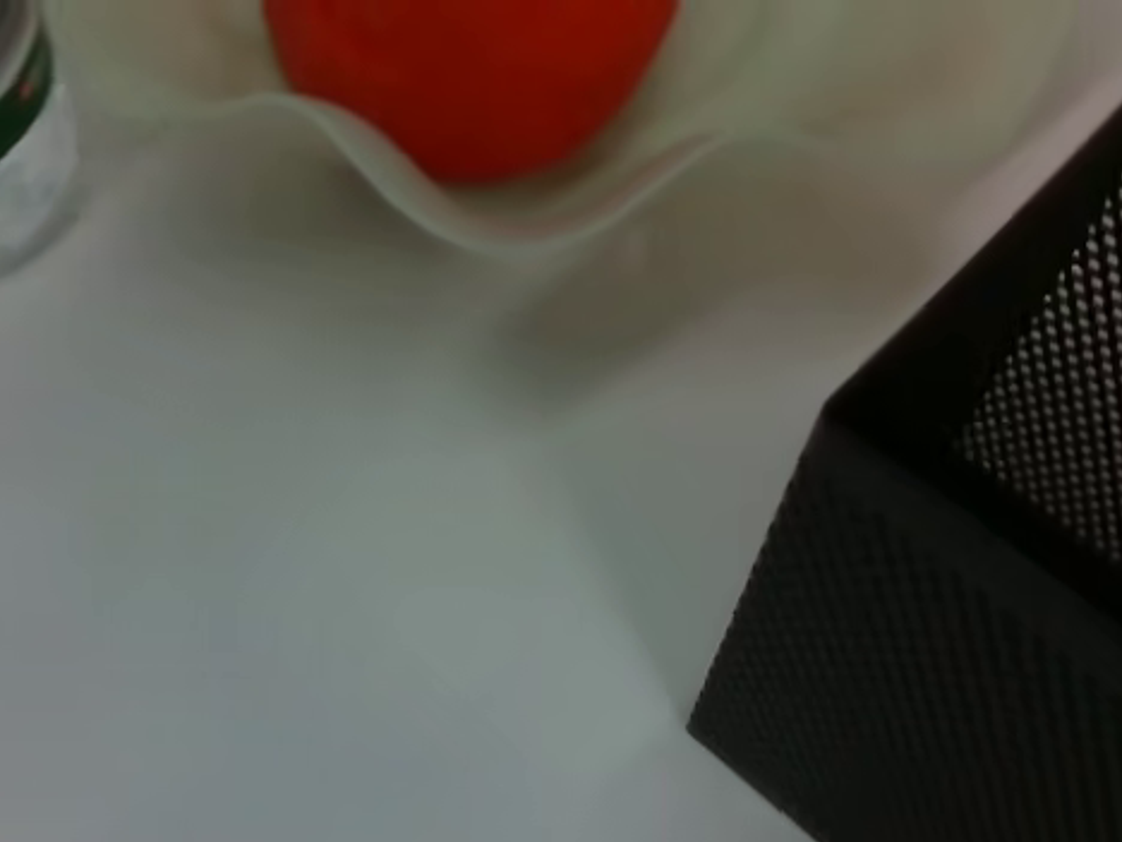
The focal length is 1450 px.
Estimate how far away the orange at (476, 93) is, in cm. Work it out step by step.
Real span ≈ 6.4 cm
Opposite edges: (298, 93), (631, 93)
Span in the image = 631 - 298 = 333 px
Depth = focal length * real span / span in the image = 1450 * 6.4 / 333 = 27.9 cm
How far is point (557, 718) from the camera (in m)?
0.25
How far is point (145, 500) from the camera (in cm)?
27.4
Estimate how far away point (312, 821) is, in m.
0.25
